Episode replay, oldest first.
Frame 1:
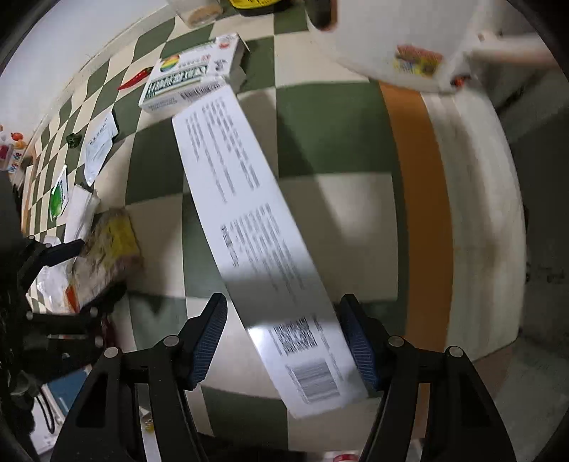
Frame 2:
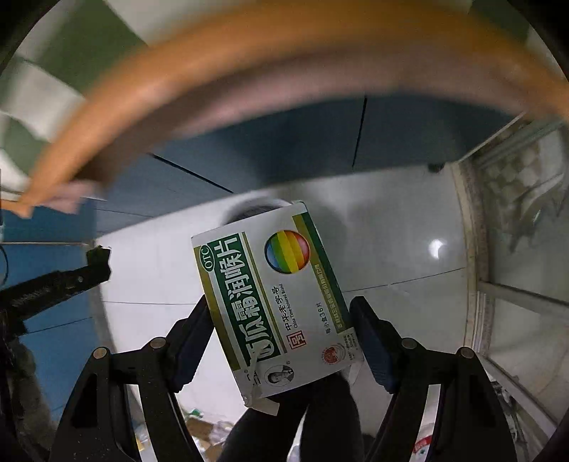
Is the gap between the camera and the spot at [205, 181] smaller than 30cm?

no

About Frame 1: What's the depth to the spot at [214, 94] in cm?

Looks like 12.5cm.

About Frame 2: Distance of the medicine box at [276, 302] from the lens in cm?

Roughly 10.8cm.

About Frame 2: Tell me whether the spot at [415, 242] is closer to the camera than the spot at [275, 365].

no

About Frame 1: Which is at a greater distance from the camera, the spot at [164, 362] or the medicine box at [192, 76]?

The medicine box at [192, 76] is deeper.

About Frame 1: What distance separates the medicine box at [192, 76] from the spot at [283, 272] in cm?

19.8cm

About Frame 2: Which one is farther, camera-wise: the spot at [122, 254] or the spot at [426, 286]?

The more distant is the spot at [122, 254].

